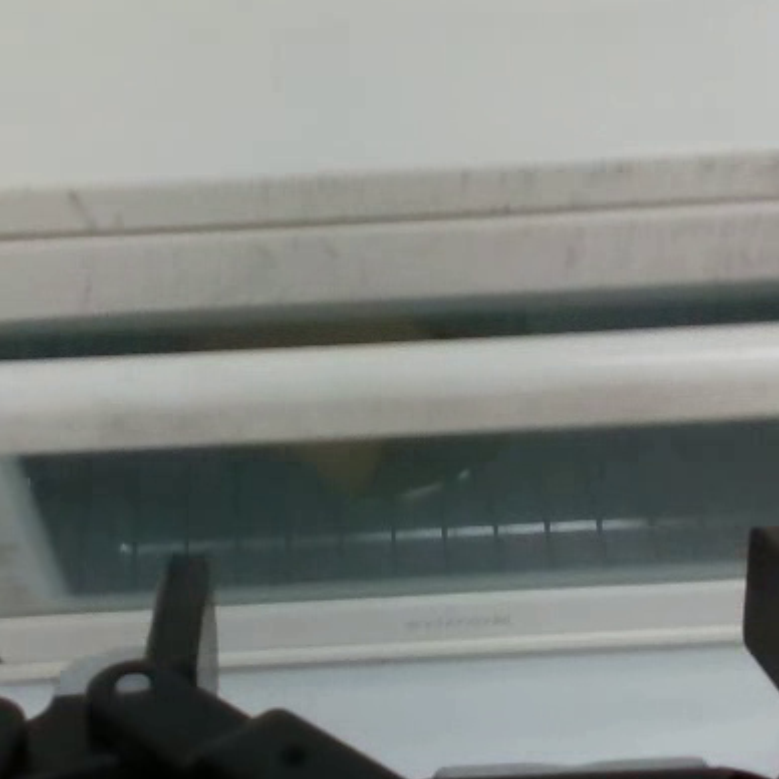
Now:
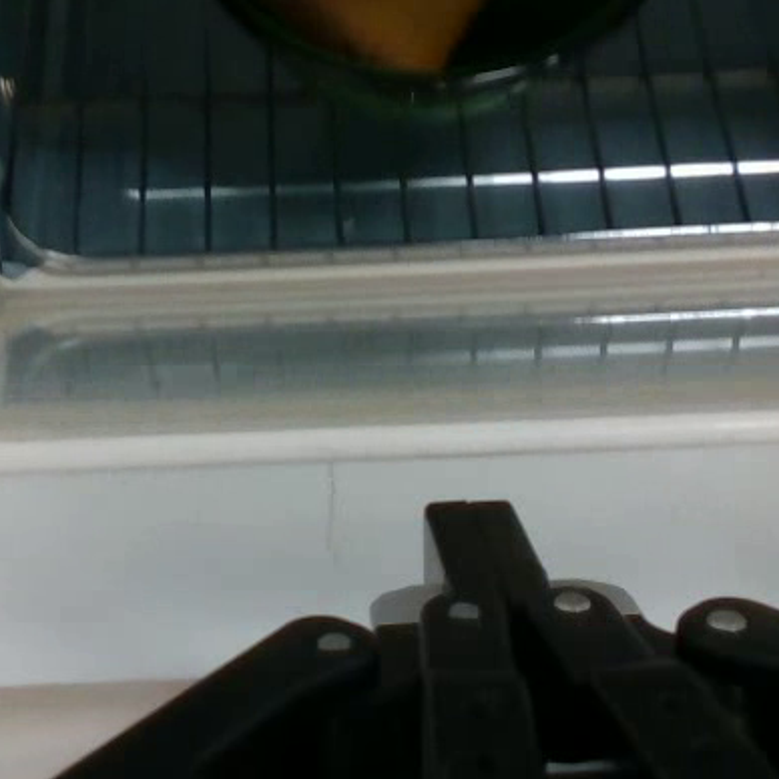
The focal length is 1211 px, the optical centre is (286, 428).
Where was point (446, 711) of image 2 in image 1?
on the gripper
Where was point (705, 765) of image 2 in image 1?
on the gripper
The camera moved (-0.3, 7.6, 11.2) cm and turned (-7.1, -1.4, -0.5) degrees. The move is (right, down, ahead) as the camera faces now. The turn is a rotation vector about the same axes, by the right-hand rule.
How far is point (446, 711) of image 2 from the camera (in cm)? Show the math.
Match in image 1: it moves with the camera, so can't triangulate
Estimated depth ≈ 12.0 cm
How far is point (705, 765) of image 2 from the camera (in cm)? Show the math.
Match in image 1: it moves with the camera, so can't triangulate
Estimated depth ≈ 10.7 cm
